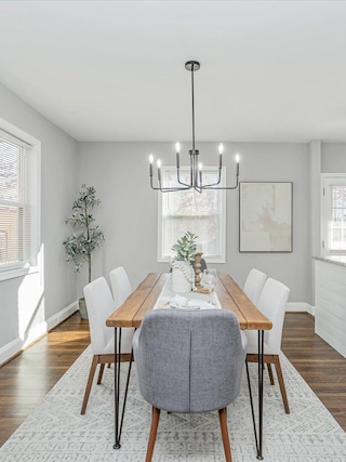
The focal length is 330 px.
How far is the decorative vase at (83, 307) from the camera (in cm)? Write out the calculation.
Edge pixels: (81, 297), (84, 319)
Physical span ≈ 29.6 cm
Span in pixels = √((84 - 81)² + (319 - 297)²) = 22 px
Distance from the camera = focal length · physical span / span in pixels = 330 · 29.6 / 22 = 444.0 cm
